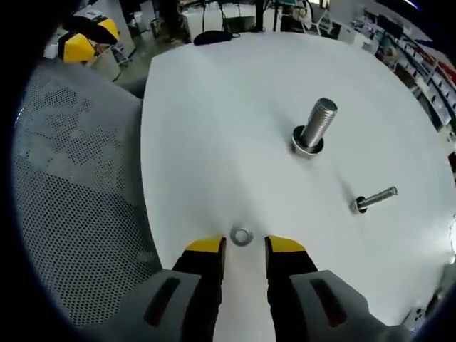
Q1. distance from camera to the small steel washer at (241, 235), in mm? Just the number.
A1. 125

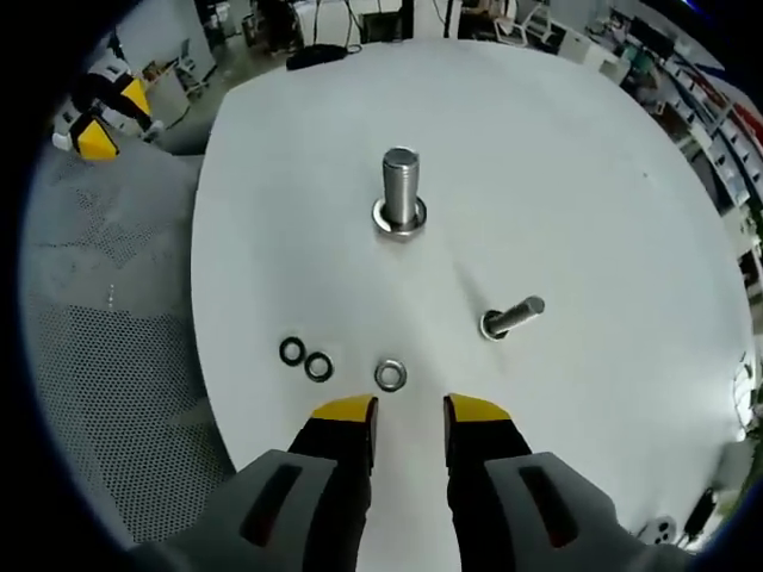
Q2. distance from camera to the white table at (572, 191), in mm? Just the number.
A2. 197

